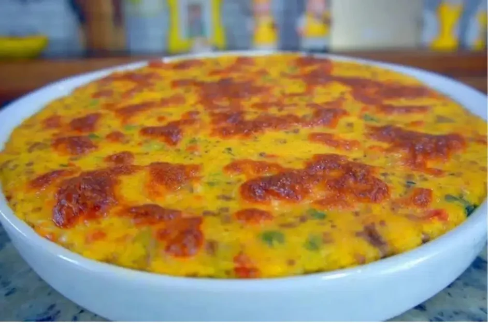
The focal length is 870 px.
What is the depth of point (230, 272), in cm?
45.3
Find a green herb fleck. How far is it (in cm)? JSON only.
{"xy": [462, 202], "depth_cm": 49.1}
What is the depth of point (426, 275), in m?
0.461
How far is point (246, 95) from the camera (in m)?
0.617
